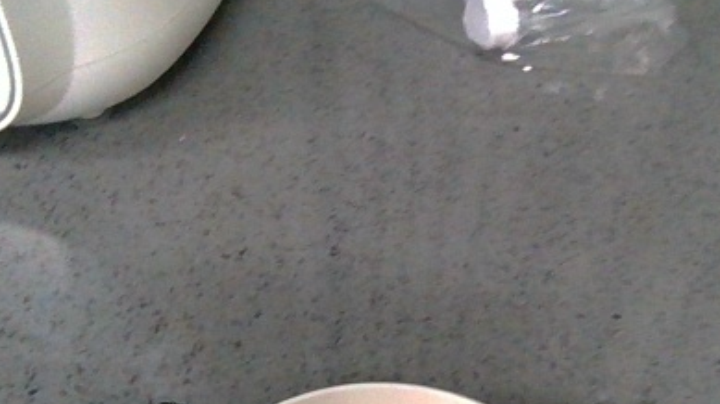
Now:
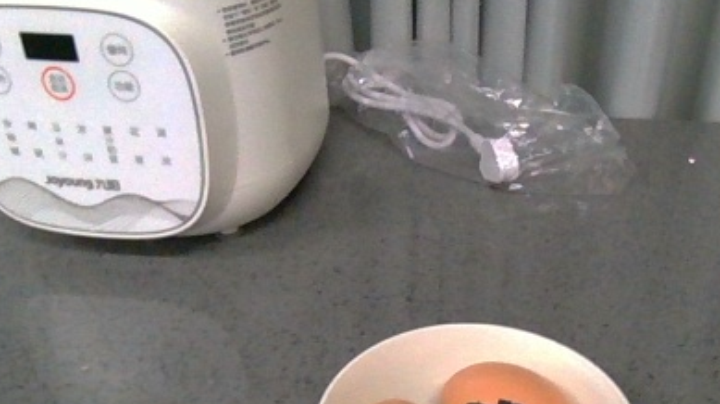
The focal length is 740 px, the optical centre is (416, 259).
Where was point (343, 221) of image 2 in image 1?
[259, 102]
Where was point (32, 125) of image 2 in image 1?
out of view
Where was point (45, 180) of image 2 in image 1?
out of view
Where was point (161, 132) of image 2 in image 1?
out of view
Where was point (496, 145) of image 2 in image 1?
out of view
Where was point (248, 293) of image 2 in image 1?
[103, 229]
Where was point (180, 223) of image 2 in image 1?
out of view
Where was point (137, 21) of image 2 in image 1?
out of view
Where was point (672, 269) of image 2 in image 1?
out of view
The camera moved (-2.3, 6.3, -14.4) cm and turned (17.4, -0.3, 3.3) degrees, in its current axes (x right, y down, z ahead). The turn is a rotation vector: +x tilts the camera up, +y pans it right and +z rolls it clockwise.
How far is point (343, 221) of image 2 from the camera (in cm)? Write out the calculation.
In image 1: (259, 102)
Lens distortion: small
Corrected for the turn = (259, 102) rotated by (-17.4, 0.3, -3.3) degrees = (263, 338)
Shift in y = 338 - 221 = 117 px
Pixels from centre = 338 - 259 = 79 px
Depth = (focal length * move down - pixels from centre * move ahead) / shift = (740 * 6.3 - 79 * (-14.4)) / 117 = (4662 - (-1137.6)) / 117 = 5799.6 / 117 = 49.6 cm
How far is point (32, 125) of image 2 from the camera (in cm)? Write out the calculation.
In image 1: out of view, so can't triangulate
Estimated depth ≈ 39.9 cm
